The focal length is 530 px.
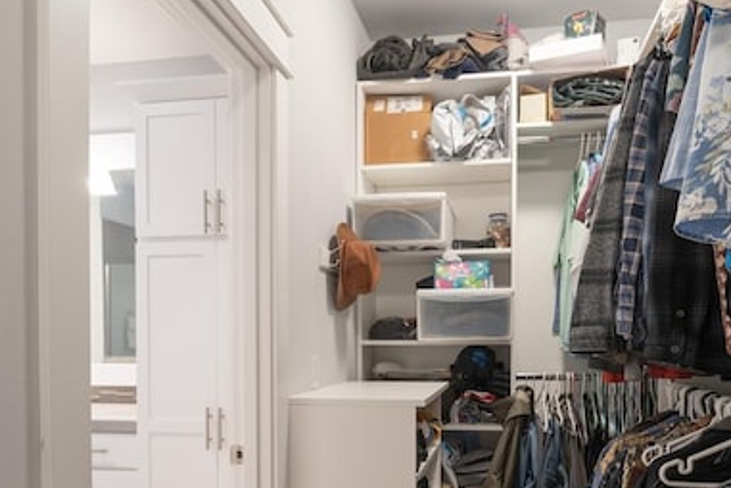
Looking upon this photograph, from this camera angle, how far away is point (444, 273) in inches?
94.0

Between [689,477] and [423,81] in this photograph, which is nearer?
[689,477]

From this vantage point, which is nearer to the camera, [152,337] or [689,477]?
[689,477]

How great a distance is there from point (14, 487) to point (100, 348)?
251 centimetres

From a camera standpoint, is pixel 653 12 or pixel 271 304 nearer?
pixel 271 304

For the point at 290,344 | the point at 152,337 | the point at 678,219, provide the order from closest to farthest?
the point at 678,219 < the point at 290,344 < the point at 152,337

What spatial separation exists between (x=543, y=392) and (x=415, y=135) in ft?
4.58

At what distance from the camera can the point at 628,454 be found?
1.44 meters

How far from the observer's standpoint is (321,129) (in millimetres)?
2167

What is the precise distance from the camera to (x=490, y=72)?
253 cm

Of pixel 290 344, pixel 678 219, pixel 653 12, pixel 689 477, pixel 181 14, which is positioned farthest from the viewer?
pixel 653 12

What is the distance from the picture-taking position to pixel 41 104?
2.80 ft

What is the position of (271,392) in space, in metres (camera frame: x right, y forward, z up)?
(-0.27, 1.58, -0.45)

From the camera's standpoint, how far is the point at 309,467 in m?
1.64

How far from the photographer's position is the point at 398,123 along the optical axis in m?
2.63

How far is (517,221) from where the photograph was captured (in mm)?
2623

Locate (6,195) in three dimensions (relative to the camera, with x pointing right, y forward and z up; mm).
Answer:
(-485, 798, 60)

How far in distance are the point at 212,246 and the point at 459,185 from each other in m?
1.31

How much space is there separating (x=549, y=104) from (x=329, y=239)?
1173 mm

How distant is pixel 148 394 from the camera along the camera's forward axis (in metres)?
2.18

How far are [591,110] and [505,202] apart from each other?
0.63m

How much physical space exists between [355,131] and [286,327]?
1.25 meters

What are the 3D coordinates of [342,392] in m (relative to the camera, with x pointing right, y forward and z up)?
(-0.08, 1.85, -0.53)
